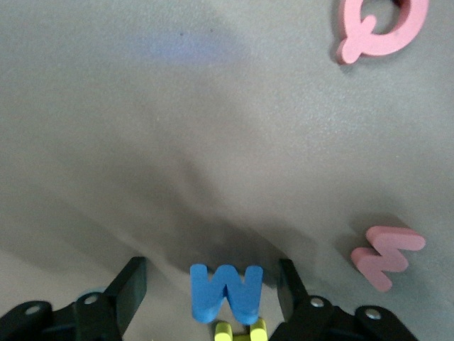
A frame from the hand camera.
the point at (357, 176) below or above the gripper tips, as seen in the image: above
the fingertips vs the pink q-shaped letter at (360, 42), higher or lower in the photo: lower
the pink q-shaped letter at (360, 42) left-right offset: right: 6.3 cm
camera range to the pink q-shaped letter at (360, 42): 10.9 cm
